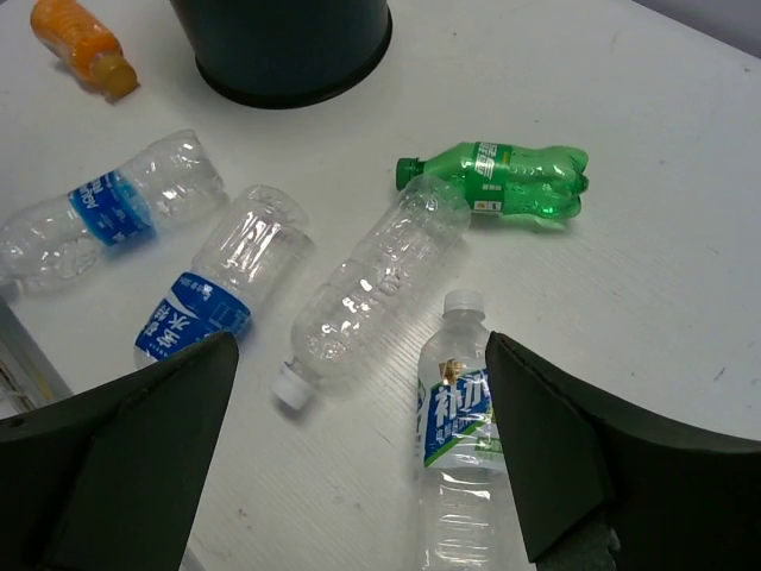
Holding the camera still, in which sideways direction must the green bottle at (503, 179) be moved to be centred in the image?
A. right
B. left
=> B. left
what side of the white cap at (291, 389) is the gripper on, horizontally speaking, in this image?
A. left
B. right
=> B. right
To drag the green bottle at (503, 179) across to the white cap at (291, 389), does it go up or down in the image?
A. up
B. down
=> B. down
